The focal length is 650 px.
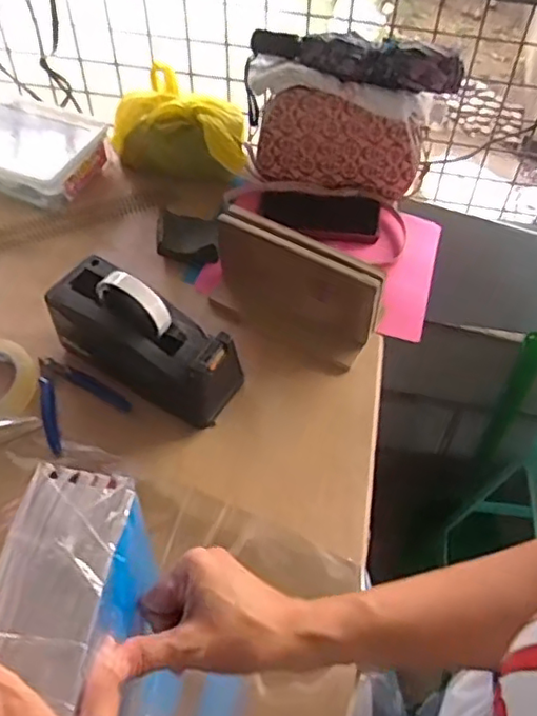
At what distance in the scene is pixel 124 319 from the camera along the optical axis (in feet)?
2.211

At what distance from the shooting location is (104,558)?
360mm

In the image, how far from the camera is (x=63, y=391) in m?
0.731

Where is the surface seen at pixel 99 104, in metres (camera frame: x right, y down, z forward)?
(-0.275, -0.411, 1.029)

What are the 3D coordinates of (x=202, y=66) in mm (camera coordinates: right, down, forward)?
(-99, -437, 942)

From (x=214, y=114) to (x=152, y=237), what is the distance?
208 millimetres

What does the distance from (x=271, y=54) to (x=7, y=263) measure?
0.444 m

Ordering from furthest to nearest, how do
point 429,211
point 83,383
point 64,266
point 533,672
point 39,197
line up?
1. point 429,211
2. point 39,197
3. point 64,266
4. point 83,383
5. point 533,672

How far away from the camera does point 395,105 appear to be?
83.2cm

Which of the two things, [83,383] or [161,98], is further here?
[161,98]

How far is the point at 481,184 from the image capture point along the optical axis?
3.383ft

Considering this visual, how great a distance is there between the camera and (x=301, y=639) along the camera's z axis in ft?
1.329

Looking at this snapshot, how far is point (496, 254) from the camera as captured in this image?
1090mm

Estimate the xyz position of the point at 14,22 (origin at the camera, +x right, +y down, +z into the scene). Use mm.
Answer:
(-379, -499, 935)

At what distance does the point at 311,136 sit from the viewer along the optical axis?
87.9 centimetres

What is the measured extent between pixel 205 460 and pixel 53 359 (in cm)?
22.3

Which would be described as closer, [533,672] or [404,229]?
[533,672]

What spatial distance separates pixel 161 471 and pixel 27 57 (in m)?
0.716

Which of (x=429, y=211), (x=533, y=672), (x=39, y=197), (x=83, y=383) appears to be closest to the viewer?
(x=533, y=672)

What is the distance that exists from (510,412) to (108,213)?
1006 millimetres

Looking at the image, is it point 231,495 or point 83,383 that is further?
point 83,383

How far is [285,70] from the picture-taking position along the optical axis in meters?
0.809

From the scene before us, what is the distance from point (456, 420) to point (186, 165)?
88.2 centimetres
